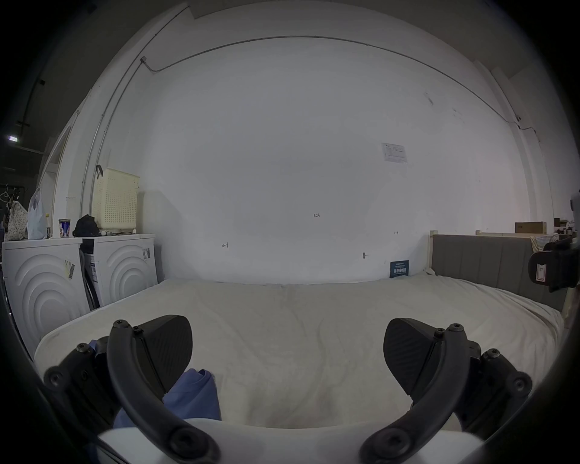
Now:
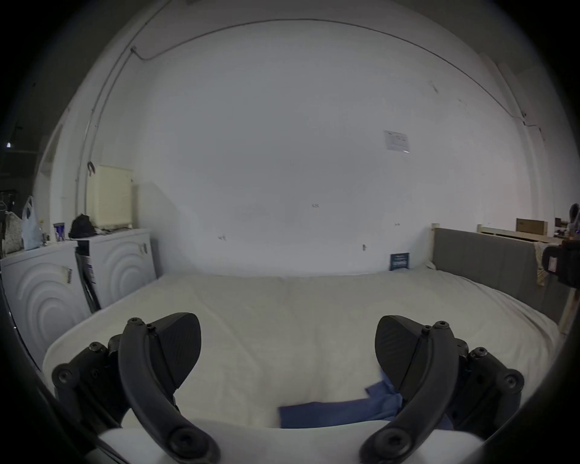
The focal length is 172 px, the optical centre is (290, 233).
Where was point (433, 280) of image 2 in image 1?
[434, 284]
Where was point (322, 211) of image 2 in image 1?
[323, 220]
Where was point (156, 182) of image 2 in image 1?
[161, 189]
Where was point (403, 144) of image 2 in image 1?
[400, 155]
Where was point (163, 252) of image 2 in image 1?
[165, 259]
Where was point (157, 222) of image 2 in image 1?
[161, 228]
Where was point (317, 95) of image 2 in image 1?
[317, 110]
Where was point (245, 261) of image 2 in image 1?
[247, 268]
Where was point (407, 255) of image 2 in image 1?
[406, 262]
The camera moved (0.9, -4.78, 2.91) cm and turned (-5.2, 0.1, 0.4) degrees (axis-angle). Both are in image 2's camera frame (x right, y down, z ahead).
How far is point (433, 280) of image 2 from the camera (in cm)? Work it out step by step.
Match in image 1: (434, 284)
Lens distortion: too large to triangulate
Depth ≈ 77.5 cm
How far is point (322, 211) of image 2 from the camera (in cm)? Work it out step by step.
Match in image 1: (323, 220)
Lens distortion: small
Without the rotation = (323, 220) rotated by (5.2, -0.1, -0.4) degrees = (323, 204)
Disparity in y = 204 − 211 = -7 px, too small to triangulate
Depth ≈ 109.8 cm
